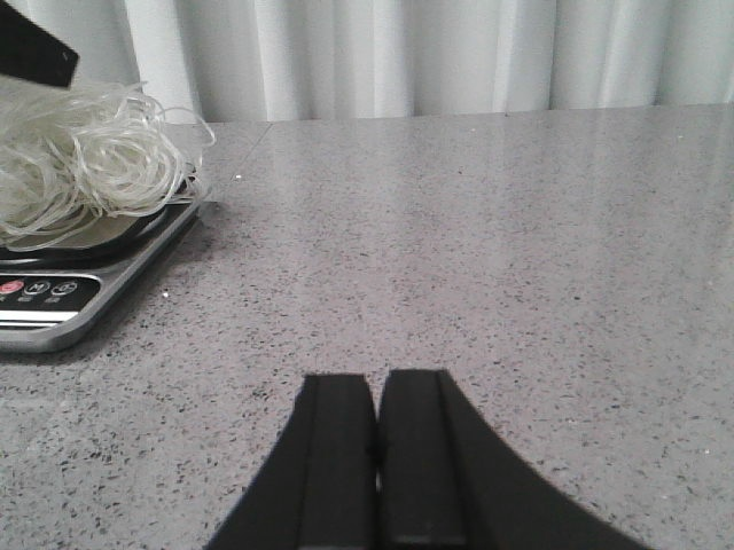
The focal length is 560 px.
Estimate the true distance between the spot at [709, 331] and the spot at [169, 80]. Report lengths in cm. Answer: 61.4 cm
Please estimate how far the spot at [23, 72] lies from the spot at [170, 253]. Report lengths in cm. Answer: 13.1 cm
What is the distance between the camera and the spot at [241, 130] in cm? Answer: 65.3 cm
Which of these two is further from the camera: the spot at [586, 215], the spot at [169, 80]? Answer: the spot at [169, 80]
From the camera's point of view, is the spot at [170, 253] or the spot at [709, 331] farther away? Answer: the spot at [170, 253]
